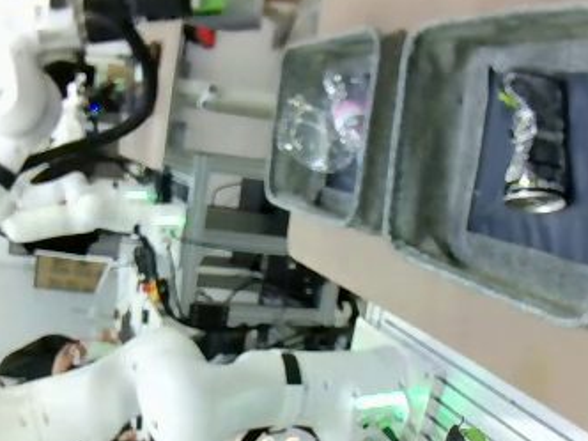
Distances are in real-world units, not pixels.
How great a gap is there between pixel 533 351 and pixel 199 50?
4.859m

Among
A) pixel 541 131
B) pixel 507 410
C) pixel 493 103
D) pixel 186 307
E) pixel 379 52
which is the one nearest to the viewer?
pixel 541 131

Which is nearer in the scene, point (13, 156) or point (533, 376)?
point (533, 376)

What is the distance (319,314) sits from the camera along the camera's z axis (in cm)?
261.5

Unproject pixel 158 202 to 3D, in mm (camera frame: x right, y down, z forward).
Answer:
(-511, -71, 2429)

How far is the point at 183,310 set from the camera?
217.6 cm

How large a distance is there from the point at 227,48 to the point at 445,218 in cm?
405.0

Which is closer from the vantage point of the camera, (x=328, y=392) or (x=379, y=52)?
(x=379, y=52)

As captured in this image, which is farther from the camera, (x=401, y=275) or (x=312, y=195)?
(x=312, y=195)

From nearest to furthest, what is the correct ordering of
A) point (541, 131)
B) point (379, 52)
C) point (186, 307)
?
point (541, 131) → point (379, 52) → point (186, 307)

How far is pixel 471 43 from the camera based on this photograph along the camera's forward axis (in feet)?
1.974

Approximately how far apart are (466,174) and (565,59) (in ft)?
0.529

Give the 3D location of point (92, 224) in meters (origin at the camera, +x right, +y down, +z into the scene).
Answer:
(-0.715, 0.005, 2.245)

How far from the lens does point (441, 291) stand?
0.665m

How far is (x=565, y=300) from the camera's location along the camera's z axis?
0.486 metres

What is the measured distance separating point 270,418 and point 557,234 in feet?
1.648

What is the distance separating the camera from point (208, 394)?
2.595ft

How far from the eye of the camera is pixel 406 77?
61.2cm

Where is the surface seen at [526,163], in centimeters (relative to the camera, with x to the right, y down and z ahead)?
(18.7, -4.8, 50.0)

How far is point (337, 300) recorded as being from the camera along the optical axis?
8.734 feet

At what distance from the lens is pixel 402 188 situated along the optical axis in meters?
0.628

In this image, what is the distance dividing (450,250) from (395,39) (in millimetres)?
228

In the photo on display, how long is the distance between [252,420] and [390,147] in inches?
16.72
